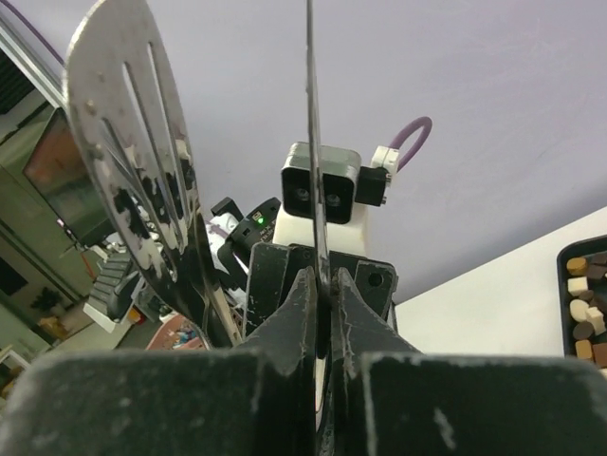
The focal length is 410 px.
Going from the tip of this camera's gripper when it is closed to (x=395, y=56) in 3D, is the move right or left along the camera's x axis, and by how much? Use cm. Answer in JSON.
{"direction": "right", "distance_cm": 15.2}

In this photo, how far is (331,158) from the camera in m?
0.227

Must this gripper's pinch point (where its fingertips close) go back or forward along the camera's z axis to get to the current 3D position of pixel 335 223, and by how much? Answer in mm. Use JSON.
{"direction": "forward", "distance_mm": 97}

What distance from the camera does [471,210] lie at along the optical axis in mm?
810

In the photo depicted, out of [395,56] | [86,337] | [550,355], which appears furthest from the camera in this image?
[86,337]

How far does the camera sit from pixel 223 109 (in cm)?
77.6

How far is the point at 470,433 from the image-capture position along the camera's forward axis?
0.095ft

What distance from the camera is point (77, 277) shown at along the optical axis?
4970mm

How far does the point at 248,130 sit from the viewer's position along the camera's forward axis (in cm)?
79.0

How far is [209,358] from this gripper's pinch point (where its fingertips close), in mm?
116

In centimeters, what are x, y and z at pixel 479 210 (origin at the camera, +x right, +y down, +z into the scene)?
(35.7, -3.5, 80.8)

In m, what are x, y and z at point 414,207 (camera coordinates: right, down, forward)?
(0.228, -0.041, 0.822)

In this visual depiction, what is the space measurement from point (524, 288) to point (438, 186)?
0.245 m

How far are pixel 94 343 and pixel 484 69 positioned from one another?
202.83 inches

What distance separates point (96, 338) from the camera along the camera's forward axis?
15.992 ft

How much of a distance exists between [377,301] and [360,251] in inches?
1.55

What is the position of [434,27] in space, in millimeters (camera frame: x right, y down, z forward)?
(220, -335, 670)

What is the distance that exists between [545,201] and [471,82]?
0.947ft

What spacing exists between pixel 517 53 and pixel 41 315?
563.8cm

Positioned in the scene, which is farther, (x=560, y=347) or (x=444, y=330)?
(x=444, y=330)

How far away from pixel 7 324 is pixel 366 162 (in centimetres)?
527.7

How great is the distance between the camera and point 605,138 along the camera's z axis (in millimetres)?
716

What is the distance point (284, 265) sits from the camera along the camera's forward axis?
0.738ft

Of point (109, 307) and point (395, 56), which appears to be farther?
point (109, 307)

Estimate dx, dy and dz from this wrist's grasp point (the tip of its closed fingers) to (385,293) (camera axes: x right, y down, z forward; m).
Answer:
(0.036, 0.017, 0.066)

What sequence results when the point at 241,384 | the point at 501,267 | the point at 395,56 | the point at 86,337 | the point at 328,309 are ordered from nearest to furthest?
the point at 241,384 < the point at 328,309 < the point at 395,56 < the point at 501,267 < the point at 86,337

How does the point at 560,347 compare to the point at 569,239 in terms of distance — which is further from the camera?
the point at 569,239
